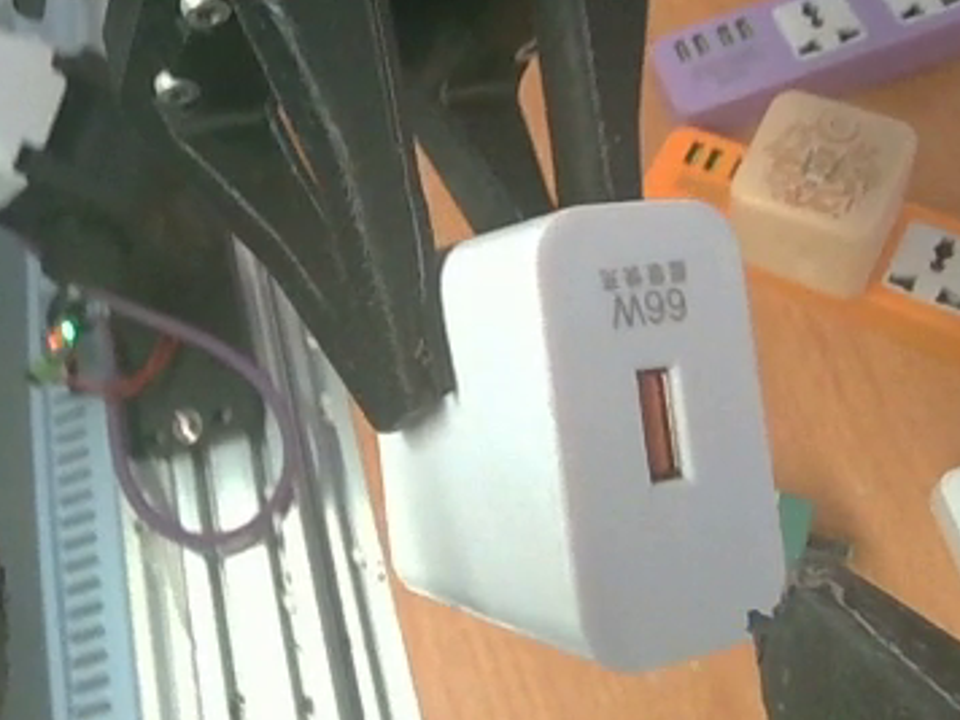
Given the fingertips' 100 centimeters straight-line range, does the orange socket block located at x=694, y=165 lie in range? Yes
Which way — left or right — should the gripper slide to line up with the white wall adapter located at x=581, y=497? Right
Which vertical direction in the frame gets the orange socket block located at x=694, y=165 over to the white wall adapter located at x=581, y=497? Down
Thinking about the white wall adapter located at x=581, y=497, would the orange socket block located at x=694, y=165 need to go farther away from the camera or closer to the camera to end up in the same spot? Closer
